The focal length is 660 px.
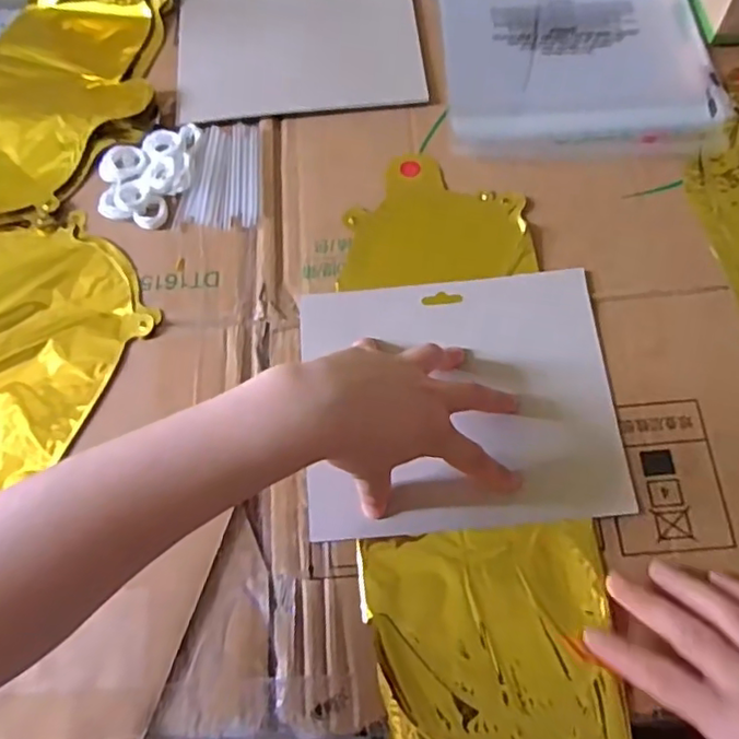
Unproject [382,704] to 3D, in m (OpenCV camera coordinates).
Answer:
(0.007, 0.182, 0.361)

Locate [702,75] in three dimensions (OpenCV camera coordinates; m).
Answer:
(0.258, -0.228, 0.515)

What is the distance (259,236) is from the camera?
1.567 feet

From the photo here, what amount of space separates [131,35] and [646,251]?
0.457m

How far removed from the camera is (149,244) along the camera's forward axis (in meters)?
0.477

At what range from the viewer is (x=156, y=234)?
480 millimetres

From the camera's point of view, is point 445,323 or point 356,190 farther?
point 356,190

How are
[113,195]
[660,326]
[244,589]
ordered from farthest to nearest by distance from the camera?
[113,195], [660,326], [244,589]

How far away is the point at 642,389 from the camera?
417 mm

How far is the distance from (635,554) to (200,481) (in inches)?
10.01

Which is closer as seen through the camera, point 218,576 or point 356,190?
point 218,576

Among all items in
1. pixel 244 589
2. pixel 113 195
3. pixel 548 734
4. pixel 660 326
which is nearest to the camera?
pixel 548 734

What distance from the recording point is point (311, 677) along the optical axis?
1.214 ft

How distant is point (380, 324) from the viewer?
0.440m

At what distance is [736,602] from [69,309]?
44.6 cm

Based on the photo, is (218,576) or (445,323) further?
(445,323)

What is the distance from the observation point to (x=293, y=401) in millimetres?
295

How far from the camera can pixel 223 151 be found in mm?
501

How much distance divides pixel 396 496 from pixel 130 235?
0.269m

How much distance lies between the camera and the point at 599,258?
1.495ft

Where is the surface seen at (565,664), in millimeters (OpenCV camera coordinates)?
(106, 160, 359)

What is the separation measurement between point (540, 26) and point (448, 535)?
0.420 metres

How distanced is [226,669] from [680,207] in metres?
0.426
